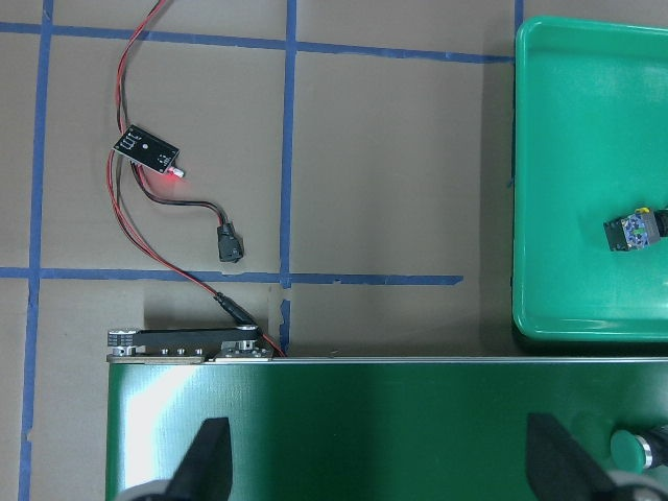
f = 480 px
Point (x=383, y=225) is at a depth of 50.2 cm.
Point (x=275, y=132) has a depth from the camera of 49.4 cm.
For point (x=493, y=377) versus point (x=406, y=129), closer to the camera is point (x=493, y=377).
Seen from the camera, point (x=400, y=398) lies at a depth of 42.1 cm.
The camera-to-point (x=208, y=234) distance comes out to 48.3 cm.
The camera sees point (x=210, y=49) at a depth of 49.1 cm.
